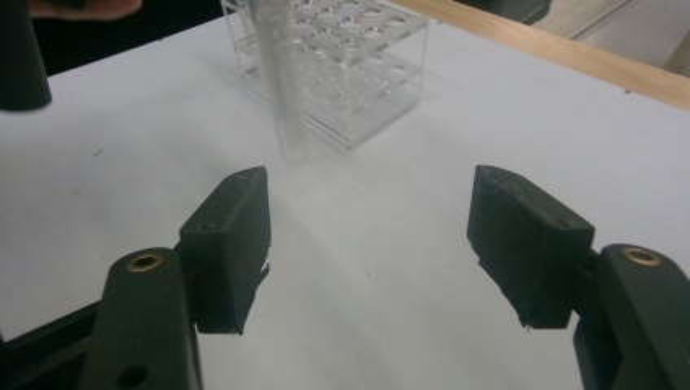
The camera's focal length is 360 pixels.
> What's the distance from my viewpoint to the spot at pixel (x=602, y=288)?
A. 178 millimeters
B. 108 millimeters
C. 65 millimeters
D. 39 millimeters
C
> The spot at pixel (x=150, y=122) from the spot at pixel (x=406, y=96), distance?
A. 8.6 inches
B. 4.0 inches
A
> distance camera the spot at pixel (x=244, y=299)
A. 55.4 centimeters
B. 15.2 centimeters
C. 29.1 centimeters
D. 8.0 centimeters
D
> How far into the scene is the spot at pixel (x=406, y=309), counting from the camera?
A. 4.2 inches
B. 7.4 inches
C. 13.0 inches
B
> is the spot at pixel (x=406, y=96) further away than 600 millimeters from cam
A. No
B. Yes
A
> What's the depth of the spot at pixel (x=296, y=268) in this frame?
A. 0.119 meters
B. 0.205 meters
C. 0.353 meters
B
